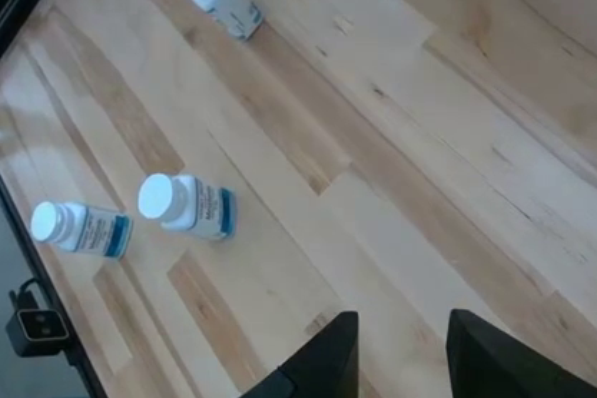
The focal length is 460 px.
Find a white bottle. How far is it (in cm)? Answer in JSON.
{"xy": [89, 229], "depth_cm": 46.6}
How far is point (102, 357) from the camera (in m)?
0.503
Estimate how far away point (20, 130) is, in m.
0.629
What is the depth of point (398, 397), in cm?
36.5
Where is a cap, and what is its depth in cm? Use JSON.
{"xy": [159, 192], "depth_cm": 38.4}
